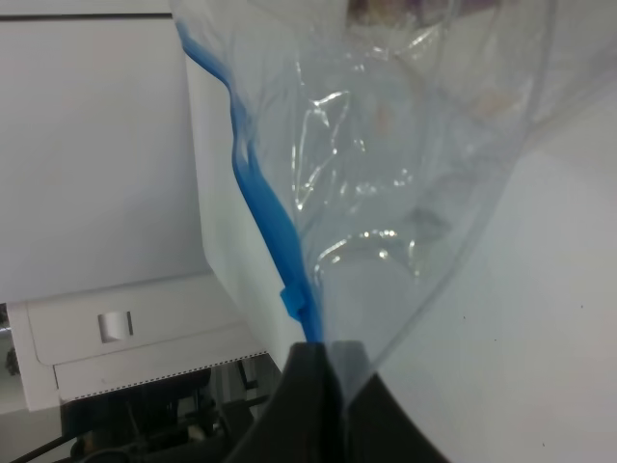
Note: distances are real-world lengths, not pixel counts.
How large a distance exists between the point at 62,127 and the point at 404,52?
0.600m

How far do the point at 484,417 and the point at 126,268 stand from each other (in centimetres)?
73.2

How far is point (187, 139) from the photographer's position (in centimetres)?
83.0

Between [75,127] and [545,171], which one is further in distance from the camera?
[75,127]

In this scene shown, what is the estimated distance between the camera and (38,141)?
0.767 m

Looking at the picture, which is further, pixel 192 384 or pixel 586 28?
pixel 192 384

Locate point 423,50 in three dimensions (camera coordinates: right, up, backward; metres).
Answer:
(0.057, 0.090, -0.284)

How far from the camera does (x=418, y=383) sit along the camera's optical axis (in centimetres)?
33.9

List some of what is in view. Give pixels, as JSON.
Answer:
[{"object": "blue strip", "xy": [275, 231]}]

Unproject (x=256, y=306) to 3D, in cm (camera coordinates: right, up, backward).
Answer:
(-5.2, -7.5, -61.3)

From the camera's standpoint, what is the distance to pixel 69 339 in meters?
1.115

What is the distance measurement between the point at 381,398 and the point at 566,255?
0.532 feet

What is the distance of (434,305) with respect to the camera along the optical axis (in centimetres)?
31.1

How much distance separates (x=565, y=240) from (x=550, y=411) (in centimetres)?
7.5

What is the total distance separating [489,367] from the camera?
0.280 meters

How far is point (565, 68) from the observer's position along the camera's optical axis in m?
0.215

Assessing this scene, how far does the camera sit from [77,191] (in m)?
0.819

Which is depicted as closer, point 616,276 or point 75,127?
point 616,276
